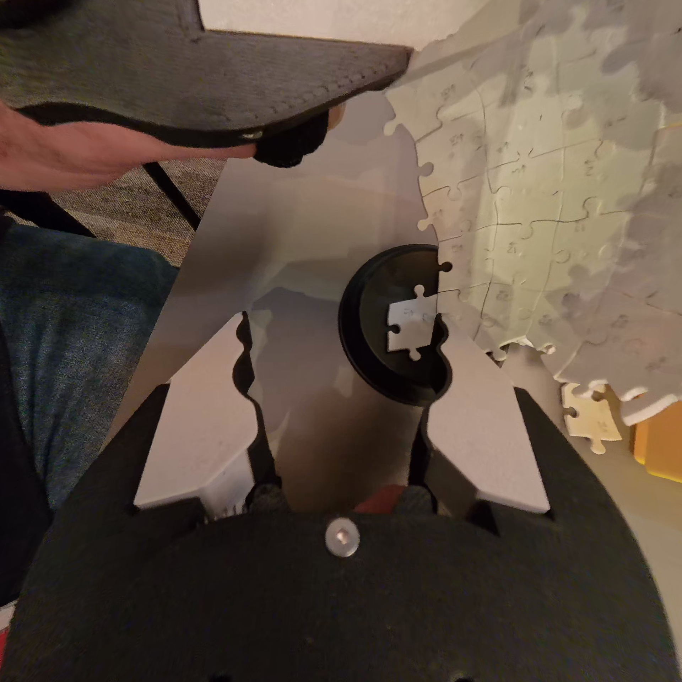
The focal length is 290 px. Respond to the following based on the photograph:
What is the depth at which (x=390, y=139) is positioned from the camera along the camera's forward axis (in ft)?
0.618

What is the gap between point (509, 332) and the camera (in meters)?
0.130

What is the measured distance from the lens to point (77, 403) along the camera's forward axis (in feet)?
0.541

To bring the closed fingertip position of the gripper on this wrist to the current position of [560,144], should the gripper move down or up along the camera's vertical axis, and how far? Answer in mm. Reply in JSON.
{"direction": "up", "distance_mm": 56}

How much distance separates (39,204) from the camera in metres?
0.300

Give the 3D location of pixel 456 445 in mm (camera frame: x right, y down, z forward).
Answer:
(28, 26, 70)

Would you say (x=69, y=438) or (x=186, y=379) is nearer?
(x=186, y=379)

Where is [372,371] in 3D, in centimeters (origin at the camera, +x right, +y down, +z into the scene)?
(1.6, 1.6, 14.6)

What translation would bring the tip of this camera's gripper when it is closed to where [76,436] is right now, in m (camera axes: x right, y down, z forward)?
(-0.152, 0.069, 0.011)

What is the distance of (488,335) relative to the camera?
0.441 feet

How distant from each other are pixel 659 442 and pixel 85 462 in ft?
0.915

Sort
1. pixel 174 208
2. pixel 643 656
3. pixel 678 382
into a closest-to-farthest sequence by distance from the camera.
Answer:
pixel 643 656, pixel 678 382, pixel 174 208

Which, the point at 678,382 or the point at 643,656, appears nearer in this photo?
the point at 643,656

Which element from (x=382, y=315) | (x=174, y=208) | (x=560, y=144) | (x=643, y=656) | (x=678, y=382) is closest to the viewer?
(x=643, y=656)

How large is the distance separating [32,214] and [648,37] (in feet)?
1.539

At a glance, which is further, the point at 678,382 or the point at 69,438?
the point at 69,438

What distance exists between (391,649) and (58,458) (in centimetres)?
20.9

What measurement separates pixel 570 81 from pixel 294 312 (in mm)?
138

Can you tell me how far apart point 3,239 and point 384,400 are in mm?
273

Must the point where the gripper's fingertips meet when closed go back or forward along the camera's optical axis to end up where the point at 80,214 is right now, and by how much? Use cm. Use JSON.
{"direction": "forward", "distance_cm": 84.0}

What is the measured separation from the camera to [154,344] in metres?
0.157

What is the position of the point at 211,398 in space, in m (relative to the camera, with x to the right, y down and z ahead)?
(-0.037, 0.017, 0.082)

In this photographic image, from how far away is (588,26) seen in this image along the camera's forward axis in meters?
0.079

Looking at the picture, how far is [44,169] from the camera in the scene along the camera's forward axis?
78 millimetres

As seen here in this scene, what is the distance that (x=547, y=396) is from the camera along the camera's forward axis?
0.478 ft

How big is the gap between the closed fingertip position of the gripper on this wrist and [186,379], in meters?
0.084

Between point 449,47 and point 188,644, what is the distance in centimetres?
11.7
